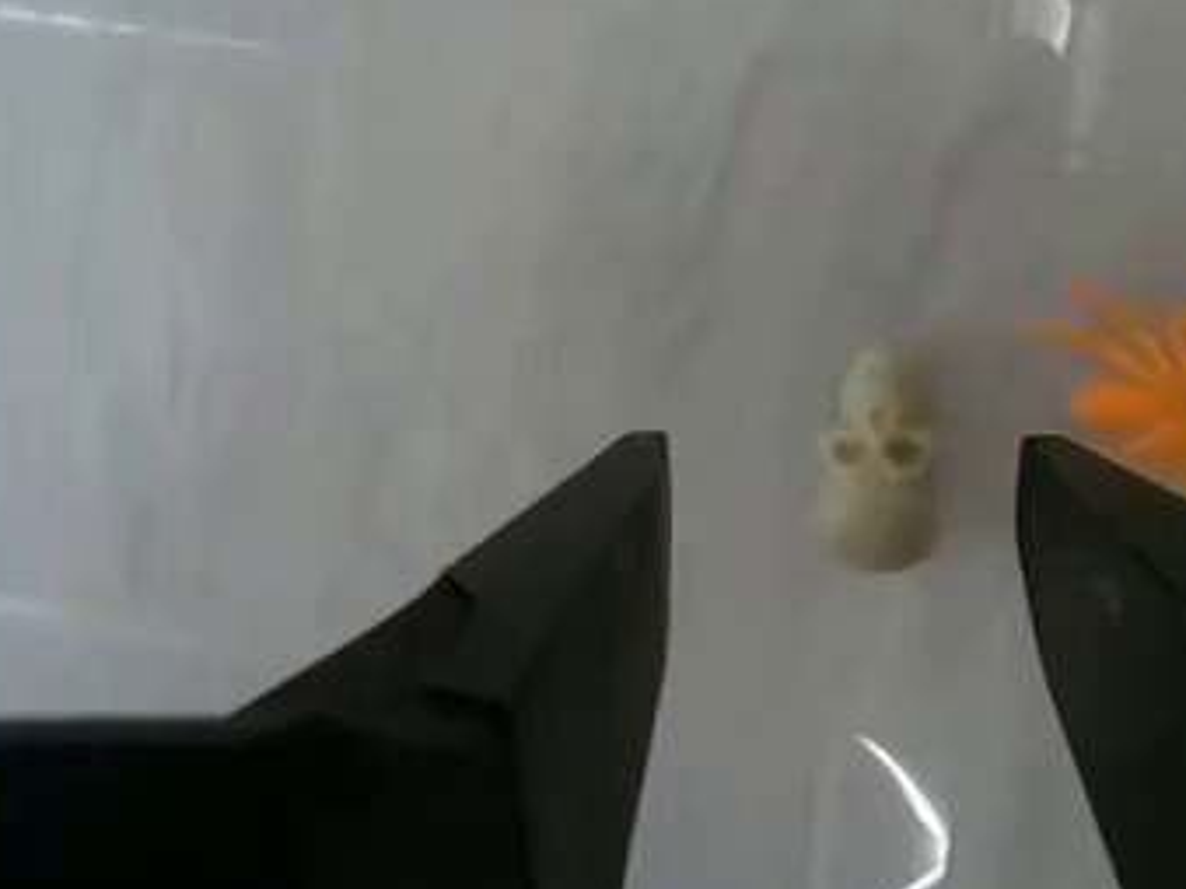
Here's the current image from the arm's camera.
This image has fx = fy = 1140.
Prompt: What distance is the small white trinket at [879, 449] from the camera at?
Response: approx. 0.132 meters

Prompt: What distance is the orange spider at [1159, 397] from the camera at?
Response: approx. 0.131 meters

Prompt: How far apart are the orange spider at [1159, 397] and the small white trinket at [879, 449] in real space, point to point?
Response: approx. 0.033 meters

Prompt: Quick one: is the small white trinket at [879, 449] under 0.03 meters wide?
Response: yep

